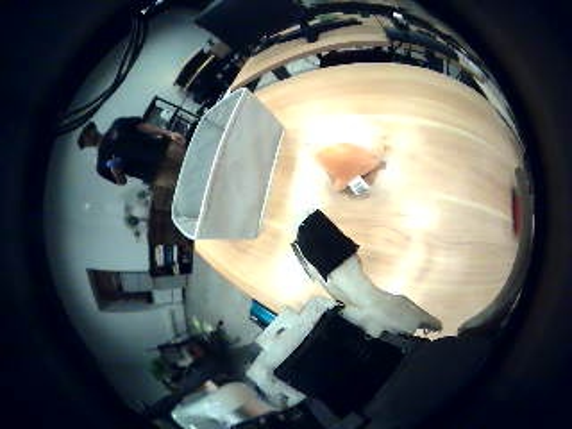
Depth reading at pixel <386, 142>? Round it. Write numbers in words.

Twenty centimetres.

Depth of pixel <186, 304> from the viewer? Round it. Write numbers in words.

Two hundred twenty-four centimetres.

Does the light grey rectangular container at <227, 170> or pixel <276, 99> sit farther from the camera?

Pixel <276, 99>.

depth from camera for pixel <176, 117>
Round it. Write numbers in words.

One hundred fifty-nine centimetres.

